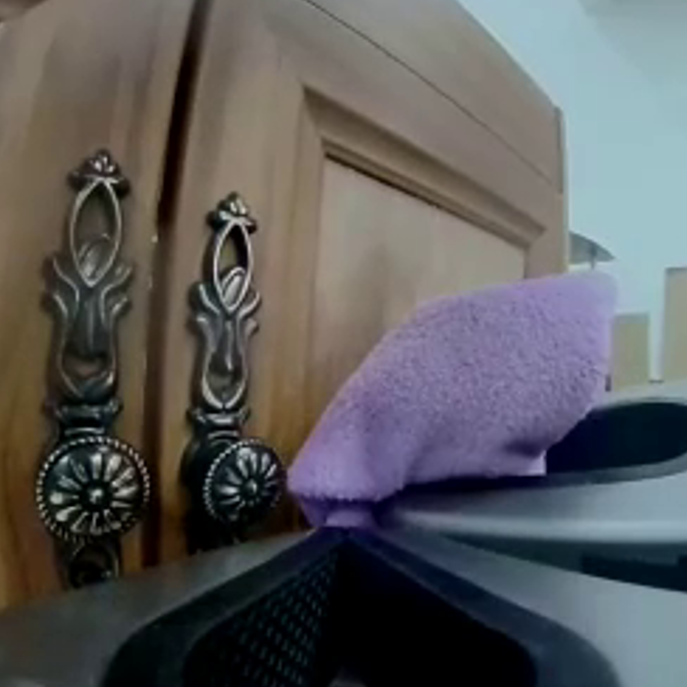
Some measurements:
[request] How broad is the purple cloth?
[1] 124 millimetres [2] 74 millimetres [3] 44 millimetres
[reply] [3] 44 millimetres
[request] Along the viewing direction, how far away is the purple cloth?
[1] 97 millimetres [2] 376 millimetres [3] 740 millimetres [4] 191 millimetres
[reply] [1] 97 millimetres
